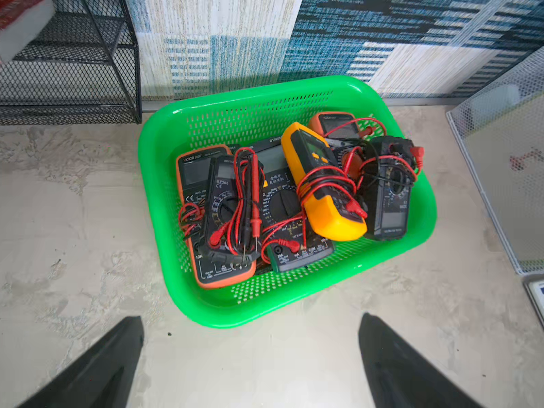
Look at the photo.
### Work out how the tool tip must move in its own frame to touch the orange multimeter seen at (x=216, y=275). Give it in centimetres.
Left by 4.3 cm; down by 10.2 cm; forward by 13.3 cm

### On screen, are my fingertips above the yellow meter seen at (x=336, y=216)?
No

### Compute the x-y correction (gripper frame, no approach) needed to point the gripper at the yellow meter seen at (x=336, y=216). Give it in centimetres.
Right by 7.7 cm; down by 2.2 cm

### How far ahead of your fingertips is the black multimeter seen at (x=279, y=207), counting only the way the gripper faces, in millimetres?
184 mm

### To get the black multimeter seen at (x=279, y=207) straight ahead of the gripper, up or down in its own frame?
Down

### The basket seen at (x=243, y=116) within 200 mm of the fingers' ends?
No

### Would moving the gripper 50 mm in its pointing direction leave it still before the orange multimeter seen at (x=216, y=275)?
Yes

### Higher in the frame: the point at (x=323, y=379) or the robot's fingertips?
The robot's fingertips

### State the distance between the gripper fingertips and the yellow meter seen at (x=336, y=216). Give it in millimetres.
146 mm

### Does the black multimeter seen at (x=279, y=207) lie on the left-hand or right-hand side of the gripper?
Right

